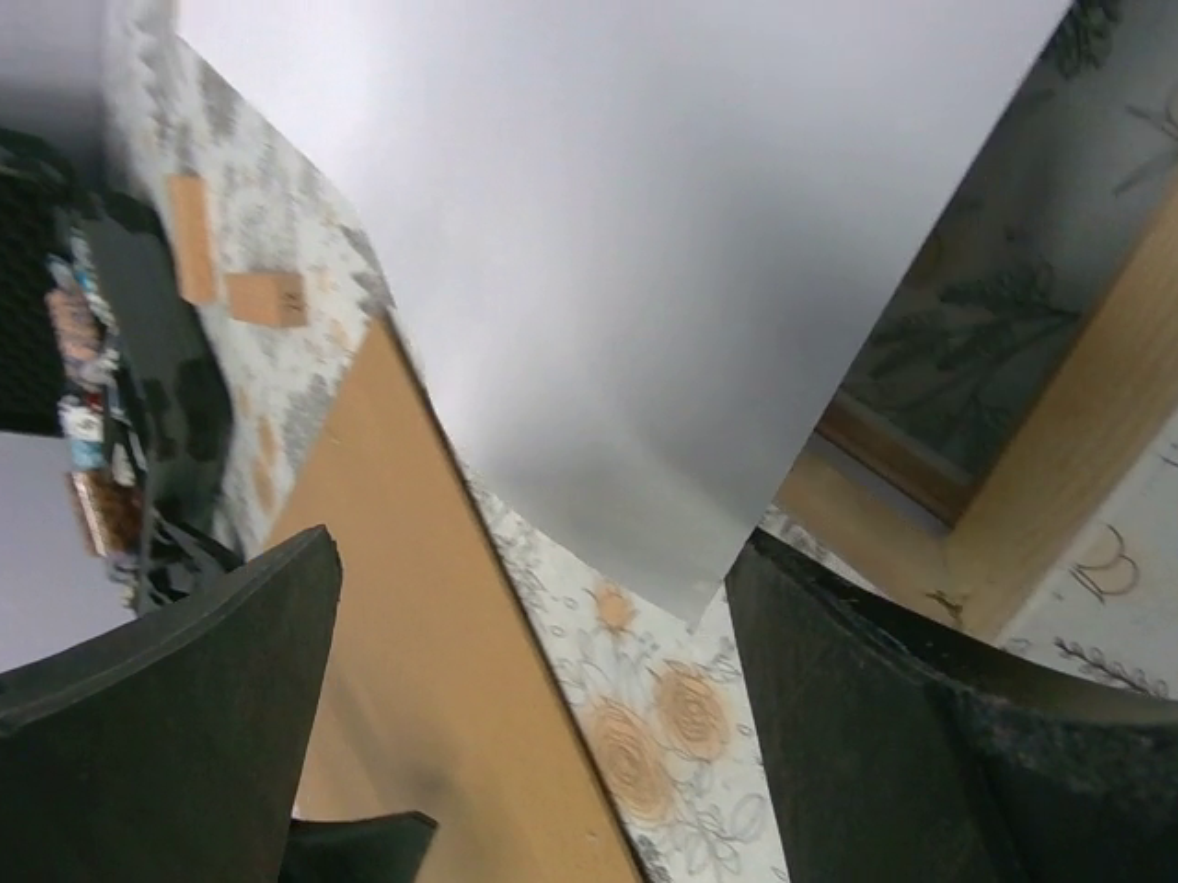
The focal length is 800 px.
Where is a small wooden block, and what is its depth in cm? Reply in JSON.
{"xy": [188, 194], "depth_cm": 47.1}
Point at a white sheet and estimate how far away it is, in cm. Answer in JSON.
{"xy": [645, 179], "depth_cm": 14.7}
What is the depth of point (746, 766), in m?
0.212
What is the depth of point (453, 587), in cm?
31.7
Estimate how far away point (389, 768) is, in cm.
42.5
